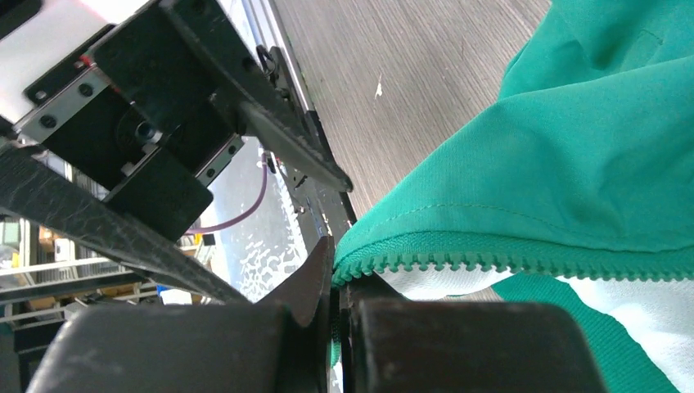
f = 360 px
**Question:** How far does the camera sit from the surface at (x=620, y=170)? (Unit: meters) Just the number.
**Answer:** 0.123

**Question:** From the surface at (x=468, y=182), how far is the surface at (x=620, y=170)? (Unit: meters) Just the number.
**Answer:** 0.063

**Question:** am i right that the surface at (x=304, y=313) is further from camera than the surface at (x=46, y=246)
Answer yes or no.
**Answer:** No

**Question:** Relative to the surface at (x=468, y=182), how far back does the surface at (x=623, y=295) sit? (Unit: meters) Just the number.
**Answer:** 0.066

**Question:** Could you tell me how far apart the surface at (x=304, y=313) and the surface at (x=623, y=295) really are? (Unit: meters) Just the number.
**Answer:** 0.178

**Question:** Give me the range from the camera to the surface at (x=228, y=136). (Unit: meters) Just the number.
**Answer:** 0.219

